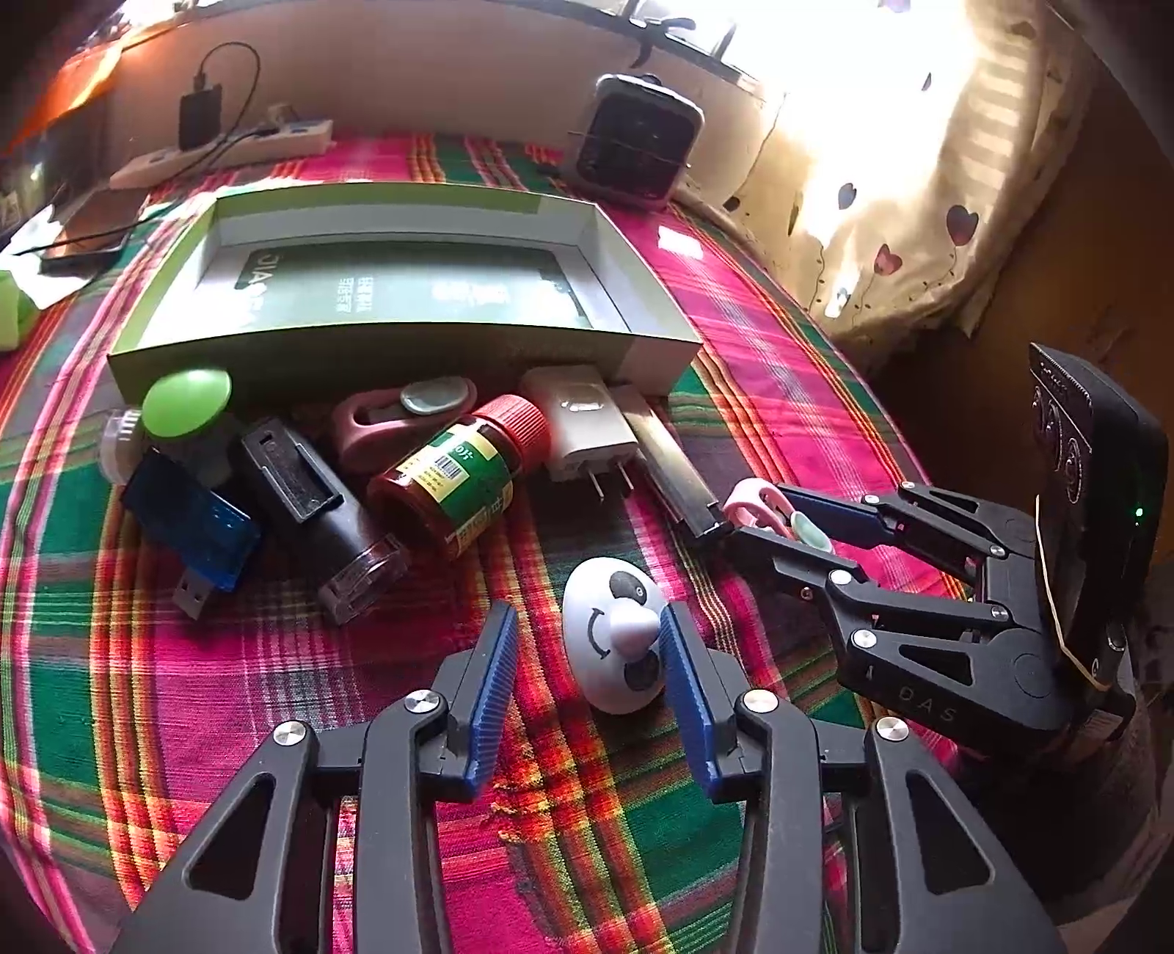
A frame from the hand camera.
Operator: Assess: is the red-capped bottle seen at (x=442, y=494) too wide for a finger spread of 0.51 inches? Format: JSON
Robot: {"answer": true}
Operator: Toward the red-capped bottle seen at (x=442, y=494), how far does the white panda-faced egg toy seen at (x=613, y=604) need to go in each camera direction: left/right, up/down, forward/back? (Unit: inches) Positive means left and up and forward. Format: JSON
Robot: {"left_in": 1.7, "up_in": 1.2, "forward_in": -0.5}
